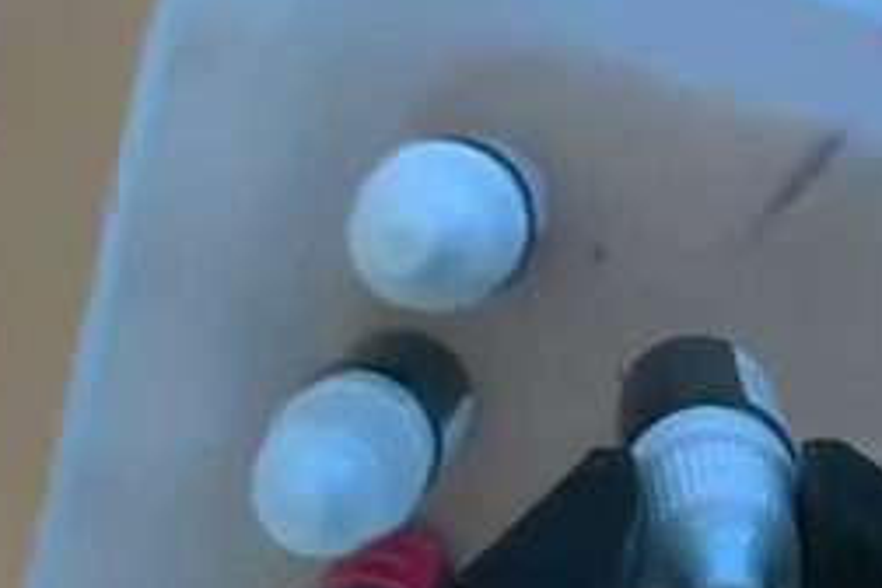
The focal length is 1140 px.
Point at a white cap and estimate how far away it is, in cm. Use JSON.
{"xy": [446, 215], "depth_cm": 11.1}
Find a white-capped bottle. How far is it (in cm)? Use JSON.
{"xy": [369, 428], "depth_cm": 11.6}
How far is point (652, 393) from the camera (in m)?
0.117
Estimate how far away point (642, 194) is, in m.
0.150
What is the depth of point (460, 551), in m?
0.158
